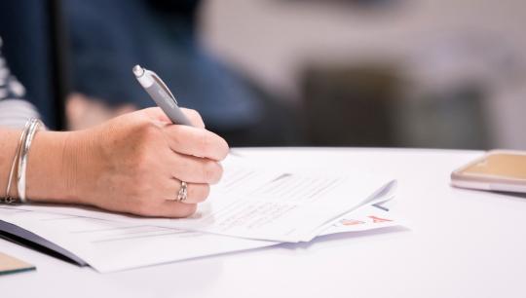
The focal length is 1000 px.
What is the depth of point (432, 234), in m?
0.784
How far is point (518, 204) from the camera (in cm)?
88.0
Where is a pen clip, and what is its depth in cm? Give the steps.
Location: (163, 85)
Edge pixels: (149, 70), (178, 103)
Size in the image = √((178 − 149)² + (103 − 70)²) = 44 px
Real size ≈ 3.3 cm
Distance = focal length × real size / size in the image = 1000 × 3.3 / 44 = 75.0 cm
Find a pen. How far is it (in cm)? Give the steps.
Location: (161, 94)
Edge pixels: (135, 65), (190, 126)
Size in the image = √((190 − 135)² + (126 − 65)²) = 82 px
Real size ≈ 6.1 cm
Distance = focal length × real size / size in the image = 1000 × 6.1 / 82 = 74.4 cm
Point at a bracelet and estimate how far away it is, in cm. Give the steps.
Location: (24, 156)
Edge pixels: (19, 200), (32, 118)
Size in the image = √((32 − 19)² + (200 − 118)²) = 83 px
Real size ≈ 7.0 cm
Distance = focal length × real size / size in the image = 1000 × 7.0 / 83 = 84.3 cm
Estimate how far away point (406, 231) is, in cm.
79.0
